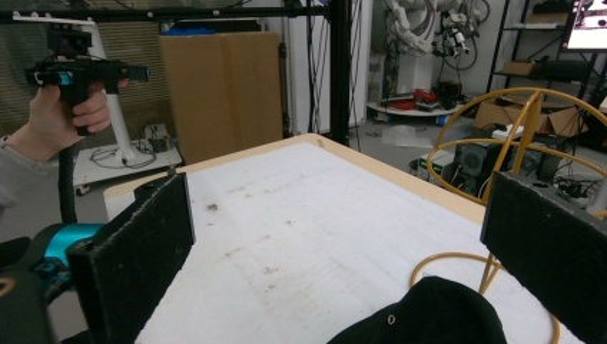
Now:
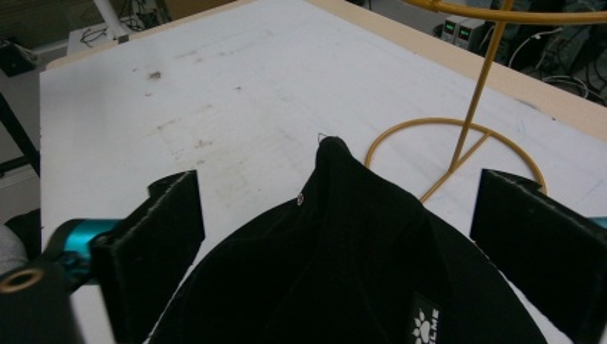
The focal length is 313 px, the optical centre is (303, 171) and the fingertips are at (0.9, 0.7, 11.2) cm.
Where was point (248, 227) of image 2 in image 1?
out of view
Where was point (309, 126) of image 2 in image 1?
[357, 257]
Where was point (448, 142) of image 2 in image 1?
[469, 272]
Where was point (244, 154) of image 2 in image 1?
[307, 280]
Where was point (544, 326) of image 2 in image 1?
out of view
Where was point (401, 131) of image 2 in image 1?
[431, 262]
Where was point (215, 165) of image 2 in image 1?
[285, 290]
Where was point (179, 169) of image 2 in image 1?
[255, 293]
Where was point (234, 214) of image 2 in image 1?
[312, 334]
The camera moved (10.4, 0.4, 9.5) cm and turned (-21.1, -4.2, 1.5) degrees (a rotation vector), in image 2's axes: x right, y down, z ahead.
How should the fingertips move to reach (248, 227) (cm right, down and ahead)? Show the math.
Same point in image 1: out of view, so can't triangulate
Depth by eye ≈ 26.3 cm
Right of the camera = (x - centre x) · depth / focal length = (248 - 303) · 26.3 / 313 = -4.6 cm
Down from the camera = (y - centre y) · depth / focal length = (227 - 171) · 26.3 / 313 = 4.7 cm
Offset = (right, down, depth) - fingertips = (-4.6, 4.7, 26.3) - (0.9, 0.7, 11.2) = (-5.5, 4.0, 15.1) cm
Between the fingers? no
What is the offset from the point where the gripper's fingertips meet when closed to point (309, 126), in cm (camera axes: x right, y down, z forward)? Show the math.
Same point in image 1: (357, 257)
Lens distortion: small
Corrected for the turn = (357, 257) rotated by (21.1, 4.2, -1.5) degrees = (380, 138)
Disparity in x = 380 - 309 = 71 px
Pixels from centre = 380 - 303 = 77 px
Depth = (focal length · move right - pixels from centre · move ahead) / disparity = (313 · 10.4 - 77 · 9.5) / 71 = (3255.2 - 731.5) / 71 = 2523.7 / 71 = 35.5 cm
Right of the camera = (x - centre x) · depth / focal length = (309 - 303) · 35.5 / 313 = 0.7 cm
Down from the camera = (y - centre y) · depth / focal length = (126 - 171) · 35.5 / 313 = -5.1 cm
Offset = (right, down, depth) - fingertips = (0.7, -5.1, 35.5) - (0.9, 0.7, 11.2) = (-0.2, -5.8, 24.3) cm
Between the fingers? no
